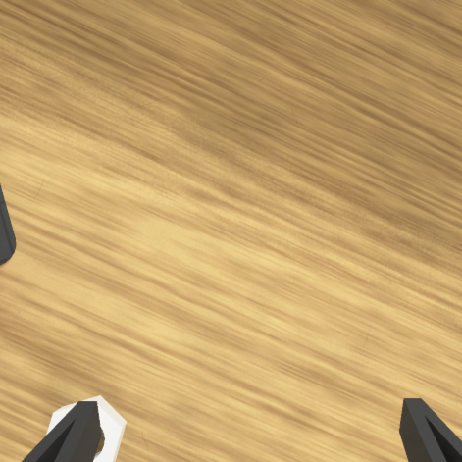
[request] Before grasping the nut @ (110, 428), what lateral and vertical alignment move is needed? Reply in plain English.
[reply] The gripper is lined up with the nut @ (110, 428) once it moves 6.7cm left and 7.1cm down.
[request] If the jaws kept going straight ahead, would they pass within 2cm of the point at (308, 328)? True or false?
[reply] false
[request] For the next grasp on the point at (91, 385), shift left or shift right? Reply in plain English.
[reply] The point at (91, 385) lies to the gripper's left.
